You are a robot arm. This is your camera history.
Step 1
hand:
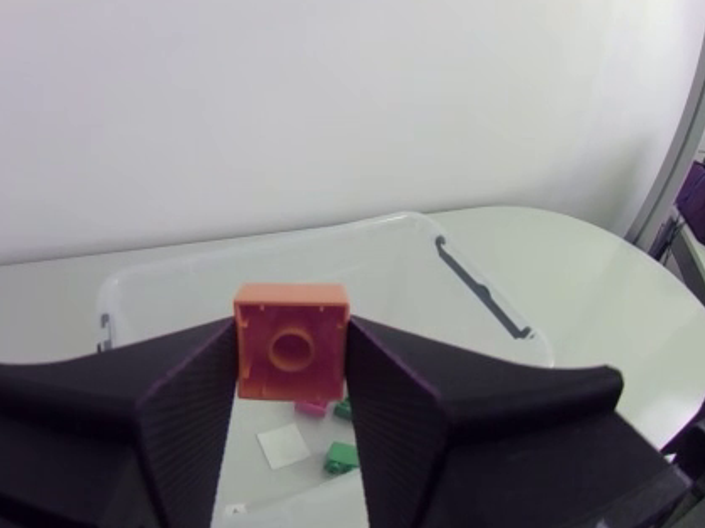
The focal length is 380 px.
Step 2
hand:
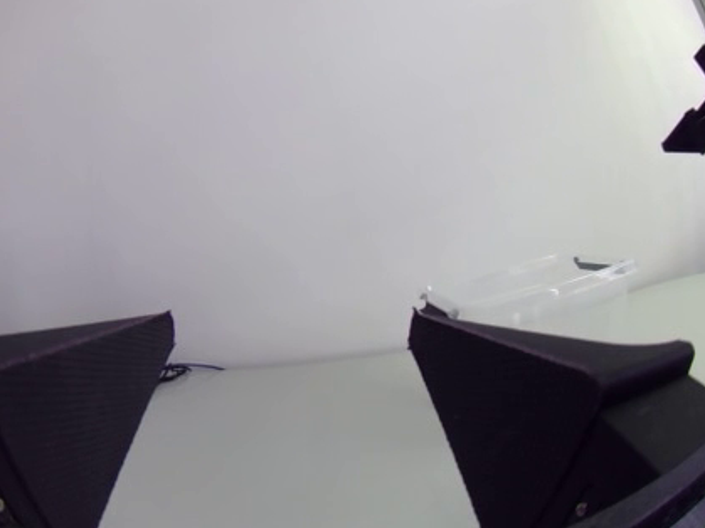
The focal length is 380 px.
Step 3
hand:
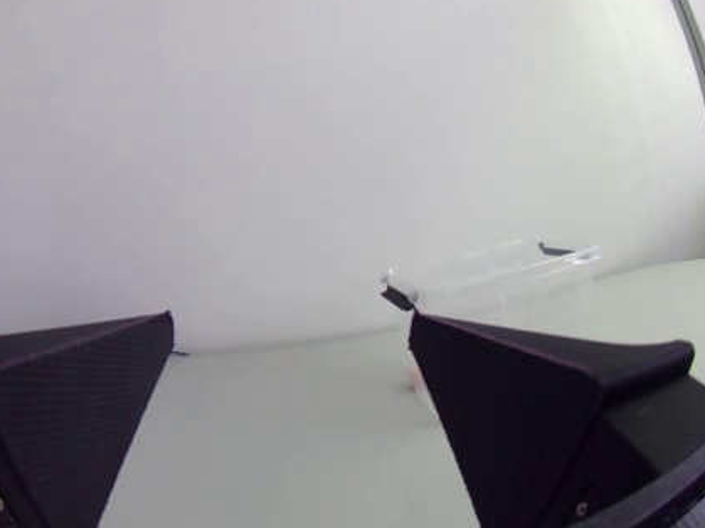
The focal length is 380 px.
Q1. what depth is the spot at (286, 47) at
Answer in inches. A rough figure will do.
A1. 29

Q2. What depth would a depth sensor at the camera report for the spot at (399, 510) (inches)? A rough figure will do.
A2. 12

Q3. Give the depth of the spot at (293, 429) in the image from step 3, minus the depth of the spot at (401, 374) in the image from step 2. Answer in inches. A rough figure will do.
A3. -8

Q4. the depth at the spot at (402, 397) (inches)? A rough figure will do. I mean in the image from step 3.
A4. 21

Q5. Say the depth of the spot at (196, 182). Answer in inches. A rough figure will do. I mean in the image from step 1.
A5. 19

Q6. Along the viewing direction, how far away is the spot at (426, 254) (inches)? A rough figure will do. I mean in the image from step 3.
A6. 32

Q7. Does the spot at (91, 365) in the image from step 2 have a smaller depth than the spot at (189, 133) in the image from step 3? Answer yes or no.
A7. Yes

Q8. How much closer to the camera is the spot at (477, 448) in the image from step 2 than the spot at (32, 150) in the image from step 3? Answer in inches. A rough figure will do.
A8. 24

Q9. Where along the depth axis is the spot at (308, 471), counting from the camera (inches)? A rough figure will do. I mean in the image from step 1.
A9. 13

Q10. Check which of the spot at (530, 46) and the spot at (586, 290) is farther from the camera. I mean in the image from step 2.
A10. spot at (530, 46)

